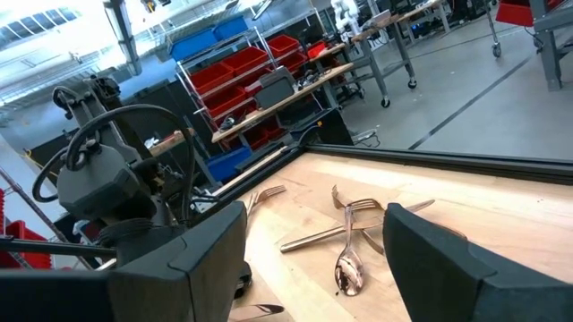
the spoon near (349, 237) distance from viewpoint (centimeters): 38
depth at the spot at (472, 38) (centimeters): 454
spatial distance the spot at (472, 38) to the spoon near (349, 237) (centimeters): 545
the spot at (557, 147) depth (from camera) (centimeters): 164
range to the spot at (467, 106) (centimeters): 271
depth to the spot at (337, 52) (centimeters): 396
